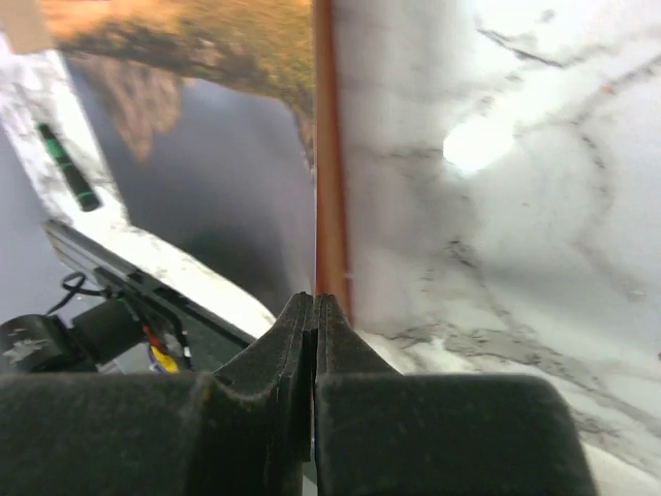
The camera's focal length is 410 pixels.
point (414, 168) camera range	5.9in
point (477, 297) z distance from camera	6.1in
camera range to point (157, 217)	12.6in
closest to lens, point (230, 337) or point (493, 237)	point (493, 237)
